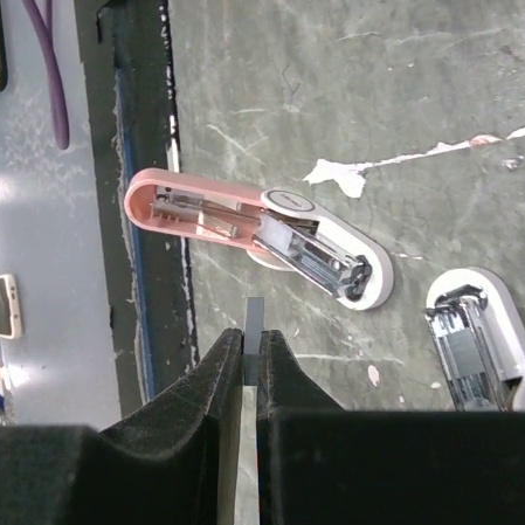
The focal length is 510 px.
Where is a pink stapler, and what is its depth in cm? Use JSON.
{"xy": [269, 222], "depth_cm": 21.3}
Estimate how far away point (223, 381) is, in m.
0.101
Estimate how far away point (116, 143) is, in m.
0.352
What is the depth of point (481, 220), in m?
0.166
